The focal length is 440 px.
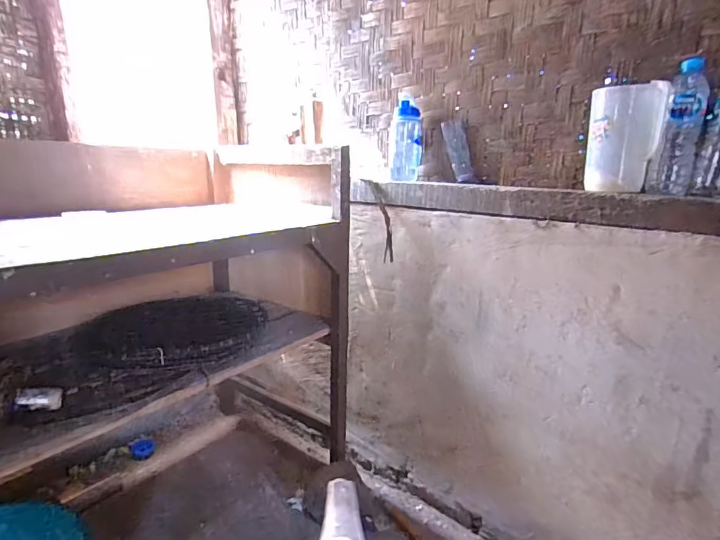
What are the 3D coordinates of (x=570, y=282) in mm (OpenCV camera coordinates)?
(418, 26, 864)

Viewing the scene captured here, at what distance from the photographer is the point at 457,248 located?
1014 millimetres

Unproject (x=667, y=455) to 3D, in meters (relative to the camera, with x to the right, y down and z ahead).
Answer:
(0.572, 0.344, 0.809)

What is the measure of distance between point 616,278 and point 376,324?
0.60 meters

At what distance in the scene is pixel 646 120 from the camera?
76.1cm

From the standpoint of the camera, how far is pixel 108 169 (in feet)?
4.10

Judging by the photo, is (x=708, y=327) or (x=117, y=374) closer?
(x=708, y=327)

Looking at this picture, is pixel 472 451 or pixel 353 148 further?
pixel 353 148

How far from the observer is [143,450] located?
135.3 centimetres

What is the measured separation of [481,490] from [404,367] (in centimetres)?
34.3

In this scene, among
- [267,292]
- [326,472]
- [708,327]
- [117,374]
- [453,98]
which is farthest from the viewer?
[267,292]

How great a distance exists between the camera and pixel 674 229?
0.74 meters

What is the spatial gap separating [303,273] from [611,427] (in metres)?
0.82

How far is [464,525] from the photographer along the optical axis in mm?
1095

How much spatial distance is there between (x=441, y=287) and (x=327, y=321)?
34.2cm

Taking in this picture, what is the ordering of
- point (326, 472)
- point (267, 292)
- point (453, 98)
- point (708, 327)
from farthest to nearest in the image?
point (267, 292) > point (326, 472) > point (453, 98) > point (708, 327)

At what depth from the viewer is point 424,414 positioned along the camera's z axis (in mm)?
1148

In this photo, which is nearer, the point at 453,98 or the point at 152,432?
the point at 453,98

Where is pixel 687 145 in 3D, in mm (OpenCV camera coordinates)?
(577, -219, 766)

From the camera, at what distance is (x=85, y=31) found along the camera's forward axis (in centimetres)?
118.4

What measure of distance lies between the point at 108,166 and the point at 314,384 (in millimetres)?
887

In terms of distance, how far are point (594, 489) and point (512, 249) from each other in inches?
20.47

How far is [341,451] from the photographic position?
1243mm
